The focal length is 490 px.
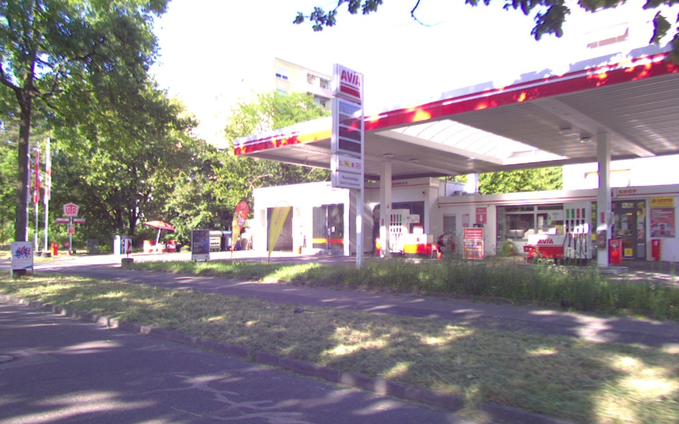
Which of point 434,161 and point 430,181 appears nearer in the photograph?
point 434,161

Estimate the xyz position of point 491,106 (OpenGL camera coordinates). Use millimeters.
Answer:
(4356, 2989, -14897)

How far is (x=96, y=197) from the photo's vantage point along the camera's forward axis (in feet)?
112

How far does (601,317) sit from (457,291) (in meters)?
3.36

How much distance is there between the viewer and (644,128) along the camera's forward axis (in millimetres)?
18593

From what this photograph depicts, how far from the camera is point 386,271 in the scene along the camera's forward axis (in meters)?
13.4

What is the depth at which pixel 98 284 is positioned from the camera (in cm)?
1294

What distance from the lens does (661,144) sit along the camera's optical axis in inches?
854

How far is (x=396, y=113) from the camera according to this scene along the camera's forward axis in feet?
52.1

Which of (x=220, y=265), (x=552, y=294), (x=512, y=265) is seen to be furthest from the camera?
(x=220, y=265)

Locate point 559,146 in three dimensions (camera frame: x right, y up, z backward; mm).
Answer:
(9232, 2714, -22035)

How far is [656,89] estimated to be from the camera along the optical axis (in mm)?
13651

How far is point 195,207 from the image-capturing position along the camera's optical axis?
3507 centimetres

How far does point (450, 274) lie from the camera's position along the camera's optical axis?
487 inches

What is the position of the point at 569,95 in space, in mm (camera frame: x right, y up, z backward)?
(6098, 3036, -13971)

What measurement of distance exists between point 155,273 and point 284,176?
26.4 metres

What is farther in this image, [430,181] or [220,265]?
[430,181]

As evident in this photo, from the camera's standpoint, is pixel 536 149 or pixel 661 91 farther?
pixel 536 149

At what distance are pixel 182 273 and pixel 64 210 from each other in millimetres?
19289

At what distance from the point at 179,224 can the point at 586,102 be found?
87.9ft

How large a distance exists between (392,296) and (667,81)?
28.2 feet

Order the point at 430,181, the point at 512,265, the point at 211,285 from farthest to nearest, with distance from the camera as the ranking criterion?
the point at 430,181, the point at 211,285, the point at 512,265

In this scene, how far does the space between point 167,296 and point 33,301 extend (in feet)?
10.7
